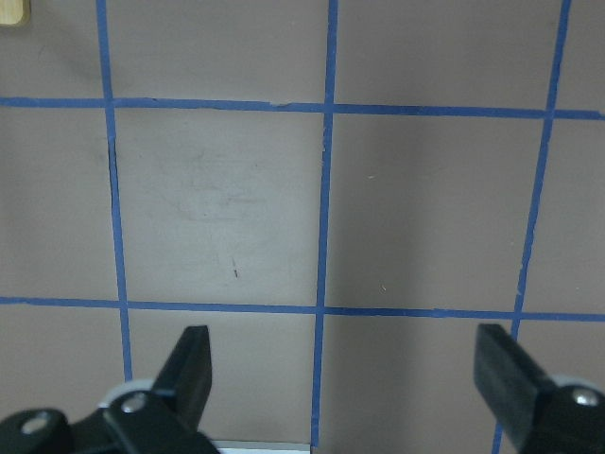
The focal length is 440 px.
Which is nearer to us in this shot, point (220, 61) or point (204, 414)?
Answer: point (220, 61)
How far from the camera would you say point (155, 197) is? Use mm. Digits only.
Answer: 504
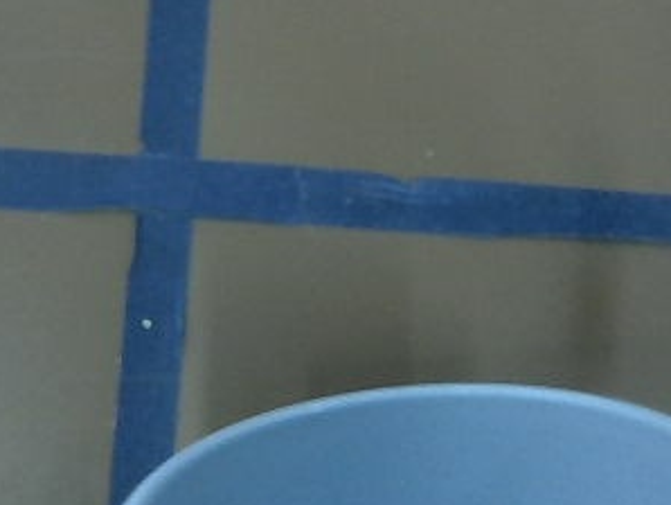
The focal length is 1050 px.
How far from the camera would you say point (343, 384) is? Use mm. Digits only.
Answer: 179
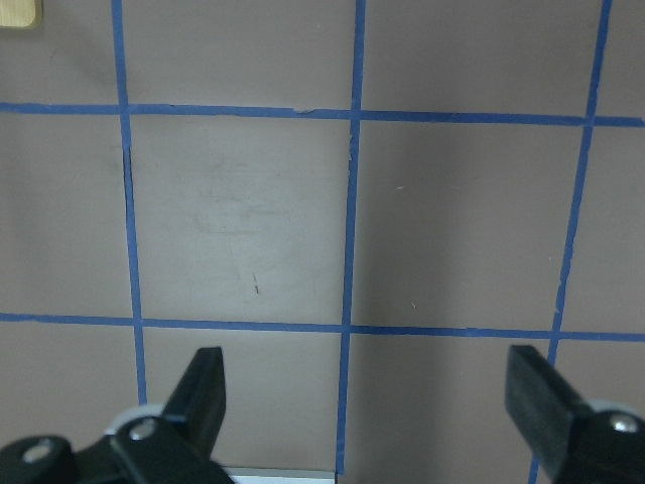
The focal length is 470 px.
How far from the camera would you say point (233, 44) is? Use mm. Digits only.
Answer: 468
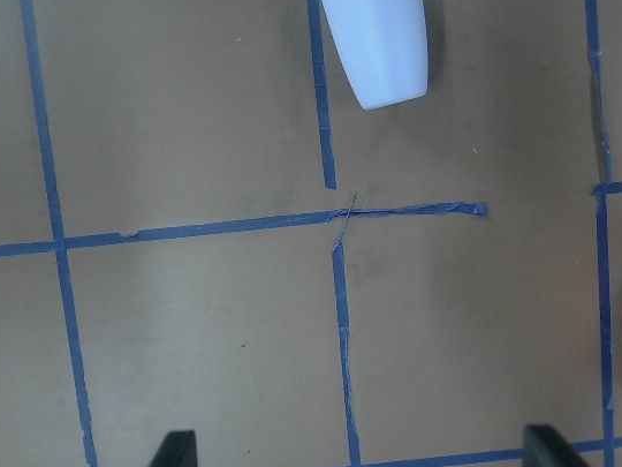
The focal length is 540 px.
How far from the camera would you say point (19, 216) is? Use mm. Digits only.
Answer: 473
